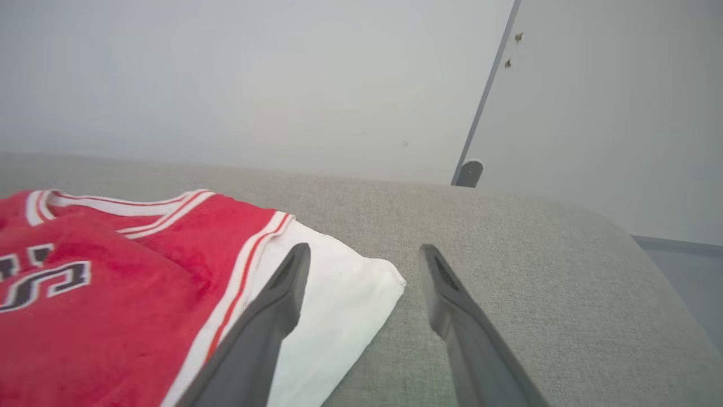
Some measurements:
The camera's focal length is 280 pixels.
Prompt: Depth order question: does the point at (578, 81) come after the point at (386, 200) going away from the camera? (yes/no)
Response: Yes

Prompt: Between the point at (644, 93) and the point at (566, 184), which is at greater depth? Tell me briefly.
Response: Probably the point at (566, 184).

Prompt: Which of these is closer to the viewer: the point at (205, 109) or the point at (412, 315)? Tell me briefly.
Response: the point at (412, 315)

